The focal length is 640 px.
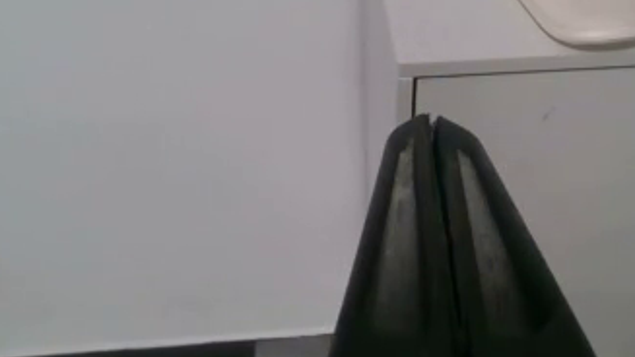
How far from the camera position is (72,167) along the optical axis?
2.421 feet

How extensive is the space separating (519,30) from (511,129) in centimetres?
5.9

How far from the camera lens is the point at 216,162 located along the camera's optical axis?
0.74m

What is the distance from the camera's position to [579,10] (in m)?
0.35

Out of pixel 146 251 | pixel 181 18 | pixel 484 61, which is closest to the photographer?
pixel 484 61

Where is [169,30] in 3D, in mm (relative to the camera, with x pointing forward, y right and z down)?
(627, -143, -145)

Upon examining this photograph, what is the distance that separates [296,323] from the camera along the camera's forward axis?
3.156ft

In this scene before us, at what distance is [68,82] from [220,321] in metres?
0.43

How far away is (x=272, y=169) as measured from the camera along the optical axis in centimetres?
75.0

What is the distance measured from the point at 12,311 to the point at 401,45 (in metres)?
0.77

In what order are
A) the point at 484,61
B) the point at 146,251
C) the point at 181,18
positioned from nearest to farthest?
the point at 484,61 < the point at 181,18 < the point at 146,251

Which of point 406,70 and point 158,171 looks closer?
point 406,70

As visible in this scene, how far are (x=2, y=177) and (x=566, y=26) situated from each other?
2.109ft

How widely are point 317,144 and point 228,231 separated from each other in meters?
0.18

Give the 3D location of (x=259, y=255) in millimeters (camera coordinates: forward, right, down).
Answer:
(851, -77, 101)

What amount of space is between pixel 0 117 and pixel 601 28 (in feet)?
1.97

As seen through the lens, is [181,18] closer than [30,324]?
Yes

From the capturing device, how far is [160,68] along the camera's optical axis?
0.66 meters

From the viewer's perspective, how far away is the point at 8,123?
0.69 m

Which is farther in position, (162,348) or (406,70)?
(162,348)

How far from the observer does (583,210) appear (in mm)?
429

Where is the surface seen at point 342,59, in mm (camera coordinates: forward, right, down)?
(654, 26, -124)

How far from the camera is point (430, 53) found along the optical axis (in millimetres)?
341
